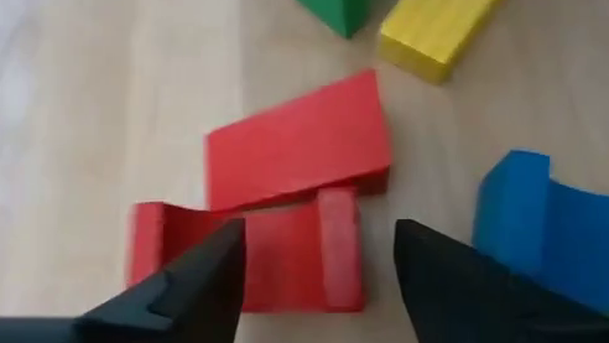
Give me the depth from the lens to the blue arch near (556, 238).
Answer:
Roughly 10.3 centimeters
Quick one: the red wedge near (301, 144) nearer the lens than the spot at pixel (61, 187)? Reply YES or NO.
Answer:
YES
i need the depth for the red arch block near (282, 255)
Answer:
Roughly 11.2 centimeters
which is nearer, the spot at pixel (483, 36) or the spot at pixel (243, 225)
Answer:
The spot at pixel (243, 225)
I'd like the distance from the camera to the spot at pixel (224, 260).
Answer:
Roughly 7.9 centimeters
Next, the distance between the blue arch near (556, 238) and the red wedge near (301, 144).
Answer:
Roughly 7.0 centimeters
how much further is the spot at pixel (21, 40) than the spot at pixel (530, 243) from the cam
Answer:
Roughly 8.3 centimeters
